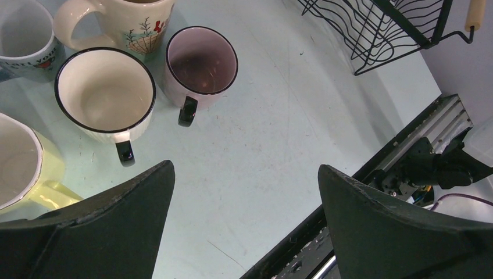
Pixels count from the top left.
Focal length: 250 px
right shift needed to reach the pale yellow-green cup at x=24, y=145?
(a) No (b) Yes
a

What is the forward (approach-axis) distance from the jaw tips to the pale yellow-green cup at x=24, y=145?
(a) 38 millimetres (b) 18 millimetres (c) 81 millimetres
c

